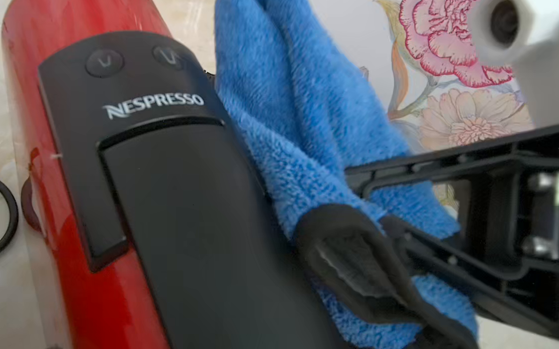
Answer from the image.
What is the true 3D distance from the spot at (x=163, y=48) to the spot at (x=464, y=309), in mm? 139 mm
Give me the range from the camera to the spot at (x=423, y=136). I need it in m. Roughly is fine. 0.53 m
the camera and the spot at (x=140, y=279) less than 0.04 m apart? No
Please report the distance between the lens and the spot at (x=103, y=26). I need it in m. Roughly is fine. 0.12 m
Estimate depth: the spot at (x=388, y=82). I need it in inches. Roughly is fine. 21 in
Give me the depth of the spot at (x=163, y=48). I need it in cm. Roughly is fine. 12 cm
